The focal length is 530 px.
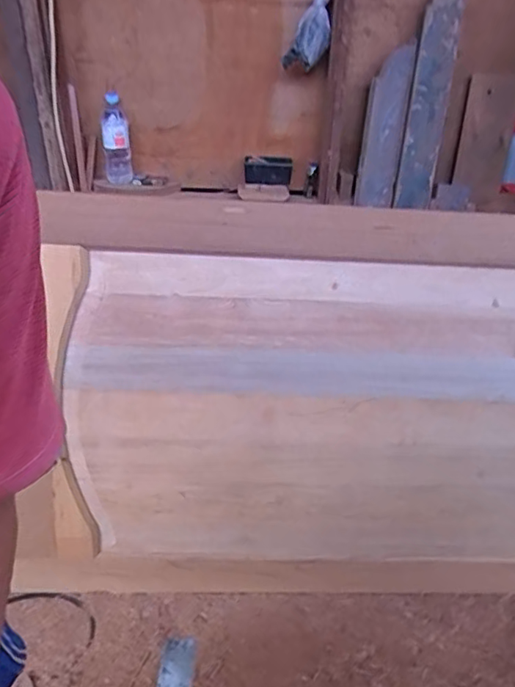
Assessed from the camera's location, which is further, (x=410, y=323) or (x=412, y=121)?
(x=412, y=121)

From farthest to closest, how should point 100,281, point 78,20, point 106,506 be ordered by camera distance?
point 78,20 → point 106,506 → point 100,281

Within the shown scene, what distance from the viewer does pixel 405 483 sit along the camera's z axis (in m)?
1.203

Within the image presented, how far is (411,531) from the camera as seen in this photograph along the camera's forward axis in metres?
1.236

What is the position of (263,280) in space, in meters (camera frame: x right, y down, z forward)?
(0.012, -0.122, 1.033)

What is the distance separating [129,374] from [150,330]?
10.4cm

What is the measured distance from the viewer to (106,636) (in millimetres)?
1155

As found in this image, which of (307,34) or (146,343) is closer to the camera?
(146,343)

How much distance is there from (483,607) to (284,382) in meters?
0.747

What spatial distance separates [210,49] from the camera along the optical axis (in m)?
1.326

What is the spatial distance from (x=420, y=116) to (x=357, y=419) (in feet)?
2.501

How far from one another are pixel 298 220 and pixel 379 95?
1.781 feet

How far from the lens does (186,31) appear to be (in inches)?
51.52

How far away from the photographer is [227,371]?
1.100 m

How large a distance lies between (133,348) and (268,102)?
0.767 metres

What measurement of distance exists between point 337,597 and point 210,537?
1.132 ft

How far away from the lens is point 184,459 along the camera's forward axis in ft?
3.767

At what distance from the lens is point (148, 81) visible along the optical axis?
136.9 cm

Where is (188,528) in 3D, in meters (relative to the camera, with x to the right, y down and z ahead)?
(-0.157, 0.422, 1.200)

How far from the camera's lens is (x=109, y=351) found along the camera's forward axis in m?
1.049

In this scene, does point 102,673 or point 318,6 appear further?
point 318,6

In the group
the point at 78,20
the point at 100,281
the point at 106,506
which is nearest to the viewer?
the point at 100,281

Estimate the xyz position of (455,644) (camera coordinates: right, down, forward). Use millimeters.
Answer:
(447, 677, 1174)
